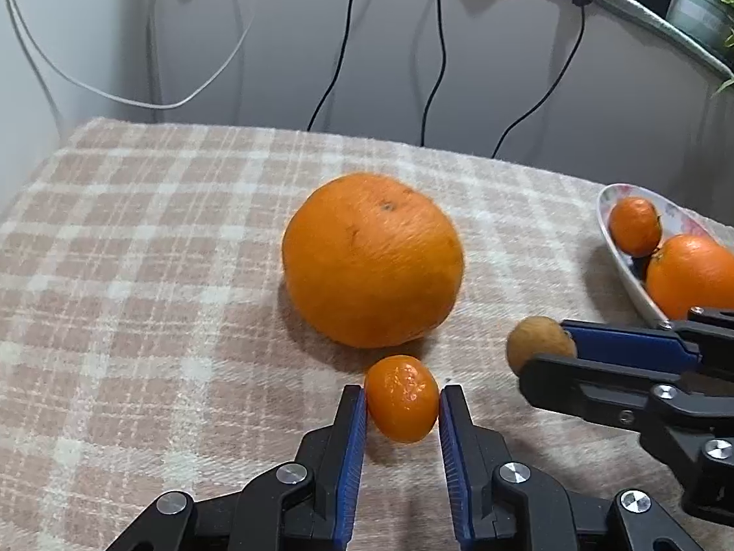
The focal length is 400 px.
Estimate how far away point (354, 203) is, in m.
0.14
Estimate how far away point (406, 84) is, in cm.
42.0
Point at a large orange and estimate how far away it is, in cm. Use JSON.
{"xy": [372, 260], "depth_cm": 13.0}
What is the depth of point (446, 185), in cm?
25.9
